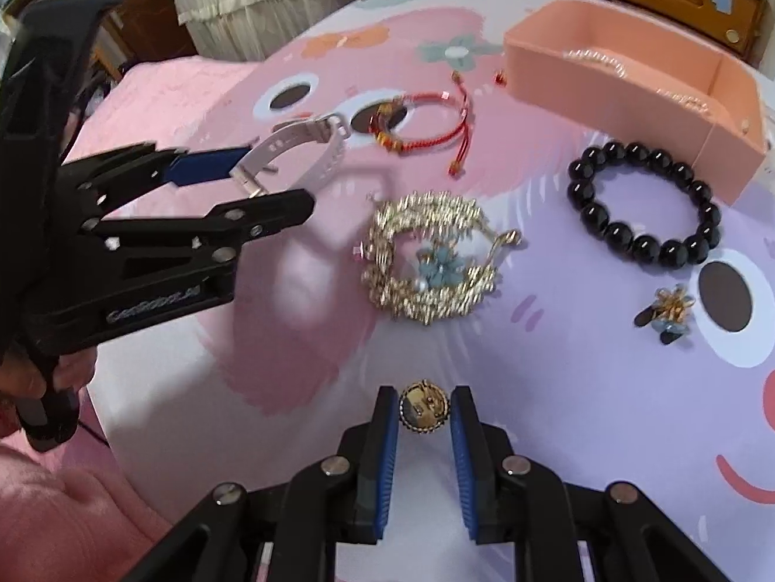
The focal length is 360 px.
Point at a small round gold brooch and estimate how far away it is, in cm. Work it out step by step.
Position in the image: (423, 409)
Endpoints: (424, 379), (424, 433)
Apparent size = 433 - 379 = 54 px
Actual size ≈ 2.0 cm
Distance from the camera = focal length * actual size / apparent size = 360 * 2.0 / 54 = 13.3 cm
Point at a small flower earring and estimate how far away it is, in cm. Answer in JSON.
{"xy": [670, 310], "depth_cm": 12.9}
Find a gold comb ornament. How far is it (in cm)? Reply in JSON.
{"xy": [433, 262], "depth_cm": 16.2}
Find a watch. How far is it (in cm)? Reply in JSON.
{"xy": [304, 135], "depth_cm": 18.6}
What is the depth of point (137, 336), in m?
0.198
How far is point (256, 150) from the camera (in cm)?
17.4
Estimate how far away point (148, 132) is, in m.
0.587
